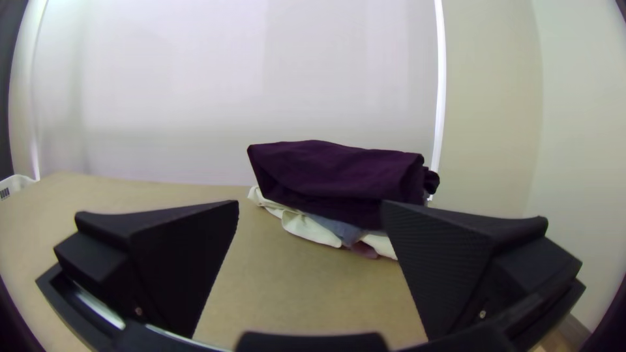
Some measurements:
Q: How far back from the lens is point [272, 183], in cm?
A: 37.7 centimeters
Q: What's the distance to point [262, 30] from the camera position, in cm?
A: 55.8 centimeters
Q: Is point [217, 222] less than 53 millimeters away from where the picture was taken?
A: No
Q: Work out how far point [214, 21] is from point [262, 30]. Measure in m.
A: 0.154 meters
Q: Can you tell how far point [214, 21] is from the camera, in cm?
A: 53.0 centimeters
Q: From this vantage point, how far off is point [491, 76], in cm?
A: 45.8 centimeters
